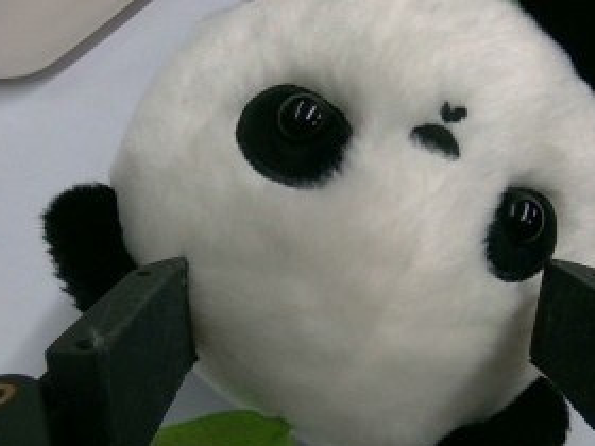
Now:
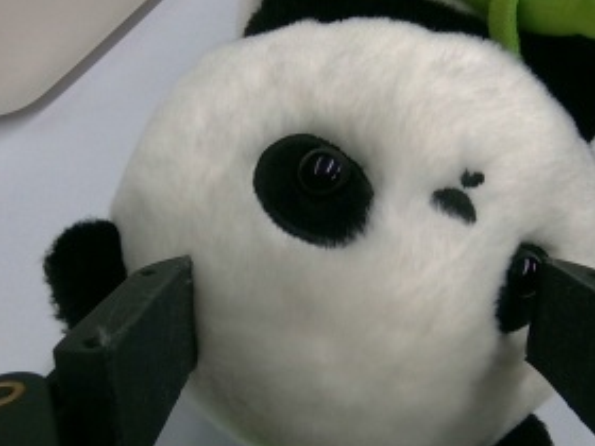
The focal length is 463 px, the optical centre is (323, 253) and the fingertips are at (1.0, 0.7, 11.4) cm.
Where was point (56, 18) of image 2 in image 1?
out of view
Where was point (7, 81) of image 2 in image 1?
[20, 43]
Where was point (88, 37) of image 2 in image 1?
[105, 6]
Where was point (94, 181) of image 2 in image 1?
[97, 148]
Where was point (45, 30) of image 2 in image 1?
out of view
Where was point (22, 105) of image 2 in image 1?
[35, 69]
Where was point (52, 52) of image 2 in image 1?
[68, 17]
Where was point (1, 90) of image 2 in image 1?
[13, 51]
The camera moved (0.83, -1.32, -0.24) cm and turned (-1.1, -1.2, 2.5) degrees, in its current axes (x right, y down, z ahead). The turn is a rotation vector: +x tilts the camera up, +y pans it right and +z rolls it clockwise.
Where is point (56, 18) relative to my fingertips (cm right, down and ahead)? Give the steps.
Match in image 1: out of view, so can't triangulate
Depth ≈ 20.3 cm
Right of the camera ≈ -11.8 cm
Down from the camera ≈ -10.5 cm
From the fingertips = (right, down, depth) − fingertips = (-11.8, -10.5, 20.3) − (1.0, 0.7, 11.4) = (-12.8, -11.2, 8.9) cm
Between the fingers? no
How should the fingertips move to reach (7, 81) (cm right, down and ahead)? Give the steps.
Match in image 1: (20, 43)
Lens distortion: small
Without the rotation = (20, 43) rotated by (1.1, 1.2, -2.5) degrees = (22, 48)
Disparity in y = 48 − 81 = -33 px
Pixels from centre = 48 − 253 = -205 px
Depth = (focal length × move down − pixels from centre × move ahead) / disparity = (463 × (-1.32) − (-205) × (-0.24)) / (-33) = (-611.16 − 49.2) / (-33) = -660.36 / (-33) = 20.0 cm
Right of the camera ≈ -13.8 cm
Down from the camera ≈ -7.5 cm
From the fingertips = (right, down, depth) − fingertips = (-13.8, -7.5, 20.0) − (1.0, 0.7, 11.4) = (-14.8, -8.2, 8.6) cm
Between the fingers? no
